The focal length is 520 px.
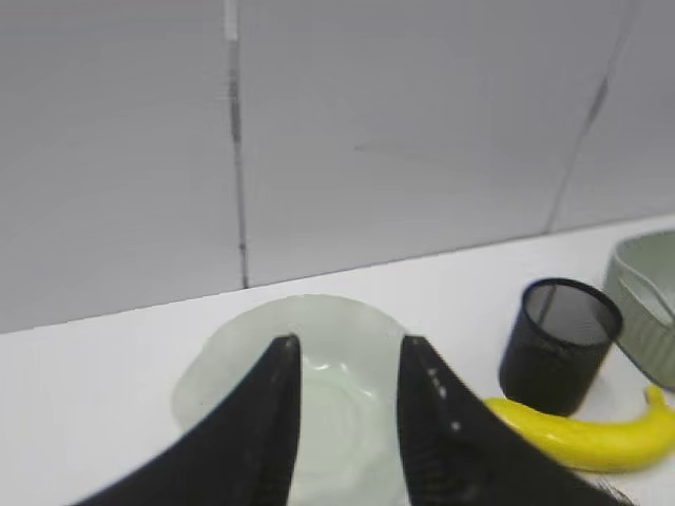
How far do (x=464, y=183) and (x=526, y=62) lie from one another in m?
0.143

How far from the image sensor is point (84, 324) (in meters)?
0.543

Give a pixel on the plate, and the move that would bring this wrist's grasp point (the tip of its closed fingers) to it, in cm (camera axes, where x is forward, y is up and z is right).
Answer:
[223,364], offset (33.9, -8.0, -10.4)

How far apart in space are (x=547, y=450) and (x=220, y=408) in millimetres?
400

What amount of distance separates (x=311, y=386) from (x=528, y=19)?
40.0cm

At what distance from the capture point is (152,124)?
1.476 feet

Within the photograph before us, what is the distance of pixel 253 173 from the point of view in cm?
51.0

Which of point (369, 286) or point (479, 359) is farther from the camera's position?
point (369, 286)

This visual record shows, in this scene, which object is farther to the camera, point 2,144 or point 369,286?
point 369,286

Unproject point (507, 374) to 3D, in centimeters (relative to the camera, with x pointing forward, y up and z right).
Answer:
(47.7, -12.9, 15.5)

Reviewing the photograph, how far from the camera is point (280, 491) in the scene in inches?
3.56

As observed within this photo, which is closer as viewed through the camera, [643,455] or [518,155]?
[643,455]

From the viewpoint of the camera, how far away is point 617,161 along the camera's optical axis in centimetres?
64.5

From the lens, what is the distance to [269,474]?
0.260 ft

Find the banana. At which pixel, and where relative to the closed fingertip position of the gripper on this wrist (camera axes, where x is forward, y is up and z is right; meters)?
(575, 432), offset (0.295, -0.122, 0.185)

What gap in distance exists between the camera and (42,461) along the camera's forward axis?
16.79 inches

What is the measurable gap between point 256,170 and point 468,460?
45.8 centimetres

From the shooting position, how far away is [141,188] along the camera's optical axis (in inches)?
18.98

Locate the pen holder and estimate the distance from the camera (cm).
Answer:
[557,344], 41.8 cm

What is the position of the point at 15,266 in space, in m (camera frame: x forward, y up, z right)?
(0.492, -0.030, -0.303)
